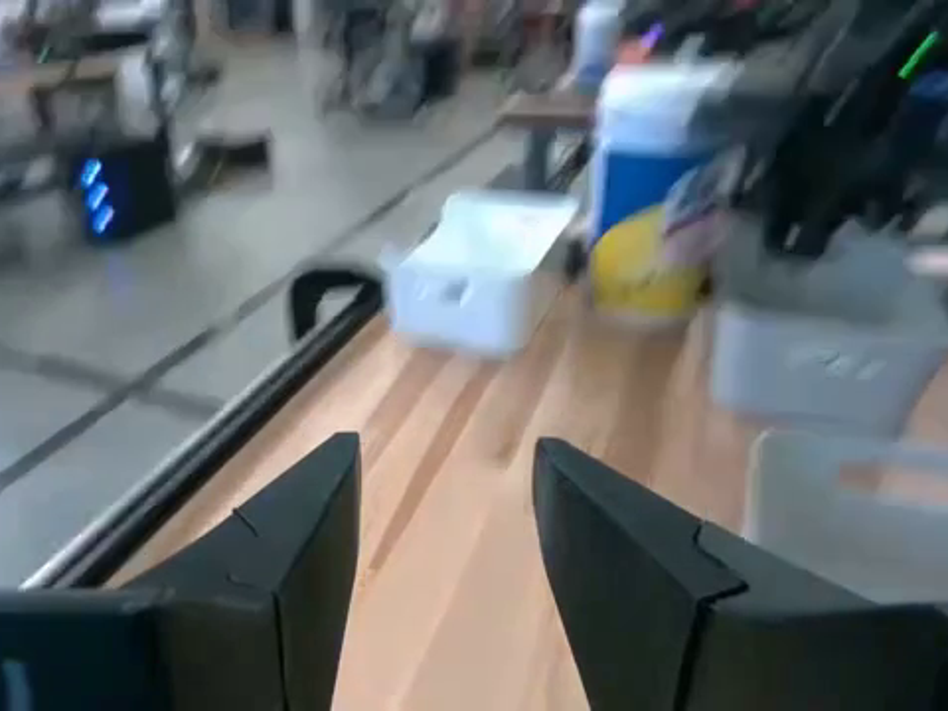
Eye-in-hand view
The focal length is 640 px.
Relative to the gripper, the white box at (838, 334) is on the right.
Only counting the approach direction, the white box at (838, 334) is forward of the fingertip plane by 30.9 cm.
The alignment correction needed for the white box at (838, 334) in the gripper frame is 28.1 cm to the right and 7.3 cm down.
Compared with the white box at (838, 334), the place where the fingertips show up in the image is lower.
